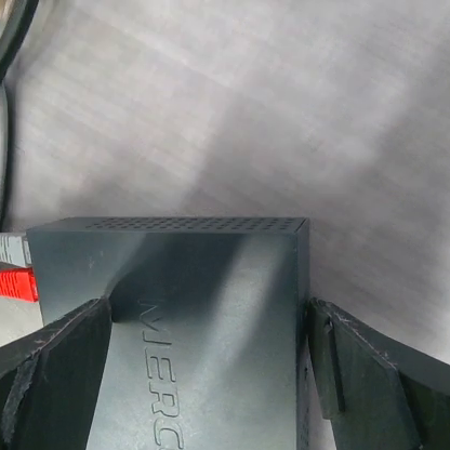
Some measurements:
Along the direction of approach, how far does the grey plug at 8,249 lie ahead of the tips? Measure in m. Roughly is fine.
0.03 meters.
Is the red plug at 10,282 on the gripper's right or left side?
Left.
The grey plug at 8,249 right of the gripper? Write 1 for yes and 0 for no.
0
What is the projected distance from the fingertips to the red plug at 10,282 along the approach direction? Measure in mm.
26 millimeters.
